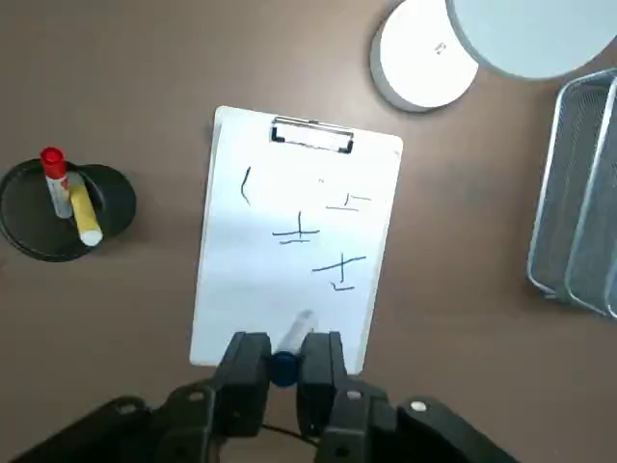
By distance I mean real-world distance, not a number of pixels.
- the spot at pixel (99, 63) / the spot at pixel (30, 56) distance: 65 mm
- the spot at pixel (571, 111) range from camera: 418 mm
- larger camera distance the spot at pixel (99, 63) or the spot at pixel (492, 47): the spot at pixel (99, 63)
